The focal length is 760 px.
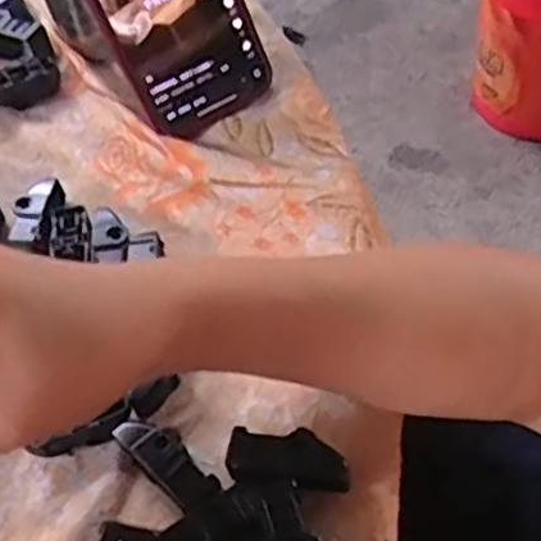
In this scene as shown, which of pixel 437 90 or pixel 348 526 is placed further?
pixel 437 90

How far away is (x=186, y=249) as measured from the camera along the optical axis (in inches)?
15.26

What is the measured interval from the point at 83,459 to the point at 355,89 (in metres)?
1.11

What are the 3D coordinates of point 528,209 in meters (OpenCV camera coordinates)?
(0.435, -0.100, 1.267)

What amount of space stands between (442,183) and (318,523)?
3.399ft

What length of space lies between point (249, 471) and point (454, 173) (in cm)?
106.4

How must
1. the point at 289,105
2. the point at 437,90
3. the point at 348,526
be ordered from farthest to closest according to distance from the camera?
the point at 437,90, the point at 289,105, the point at 348,526

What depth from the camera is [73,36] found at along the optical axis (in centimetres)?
46.2

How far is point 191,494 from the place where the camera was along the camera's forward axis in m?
0.29

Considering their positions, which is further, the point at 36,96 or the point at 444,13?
the point at 444,13

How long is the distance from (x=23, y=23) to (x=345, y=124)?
2.952ft

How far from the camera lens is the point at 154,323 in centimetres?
24.9

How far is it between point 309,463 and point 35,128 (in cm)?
25.2

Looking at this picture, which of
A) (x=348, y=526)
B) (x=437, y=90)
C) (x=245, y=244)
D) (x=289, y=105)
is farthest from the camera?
(x=437, y=90)

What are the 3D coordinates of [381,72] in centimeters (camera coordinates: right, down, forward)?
(19.7, -34.4, 136.5)

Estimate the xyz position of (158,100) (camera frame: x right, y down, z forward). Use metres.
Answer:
(-0.058, -0.088, 0.415)

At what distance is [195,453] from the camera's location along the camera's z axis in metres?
0.33

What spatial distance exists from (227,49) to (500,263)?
19.1 centimetres

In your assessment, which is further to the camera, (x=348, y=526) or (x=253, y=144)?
(x=253, y=144)

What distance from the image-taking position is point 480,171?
1.29 metres

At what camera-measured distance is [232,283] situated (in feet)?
0.88

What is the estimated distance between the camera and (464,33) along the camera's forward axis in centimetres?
135.7

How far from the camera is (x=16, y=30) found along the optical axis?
45.9 cm
